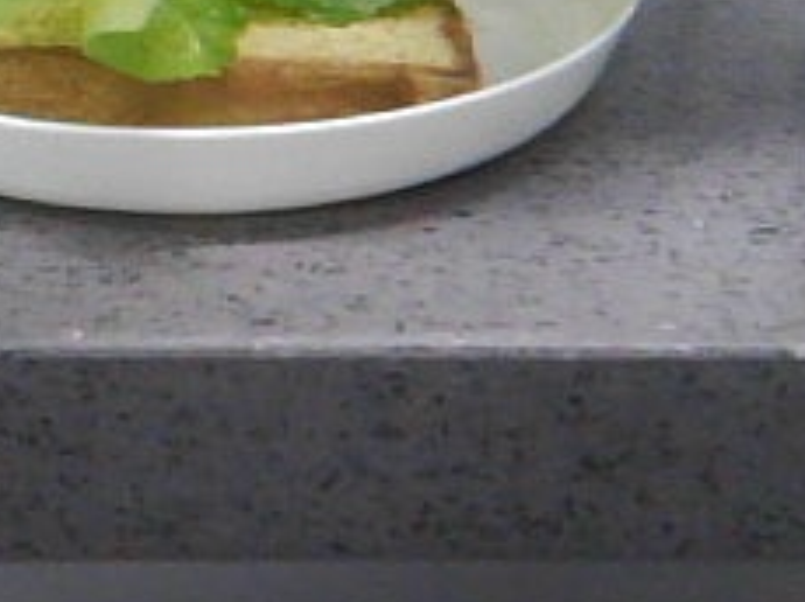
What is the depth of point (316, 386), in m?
0.261
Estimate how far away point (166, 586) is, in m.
0.300
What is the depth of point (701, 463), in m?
0.267
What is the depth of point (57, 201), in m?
0.287
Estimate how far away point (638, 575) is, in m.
0.301
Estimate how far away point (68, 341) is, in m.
0.260
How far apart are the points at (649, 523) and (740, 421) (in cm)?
2.2
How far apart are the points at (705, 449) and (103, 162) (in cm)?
10.4
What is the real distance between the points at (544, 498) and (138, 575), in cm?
7.4
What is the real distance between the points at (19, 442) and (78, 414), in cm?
1.1
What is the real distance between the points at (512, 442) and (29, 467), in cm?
7.4
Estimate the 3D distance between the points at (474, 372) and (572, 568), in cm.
6.2
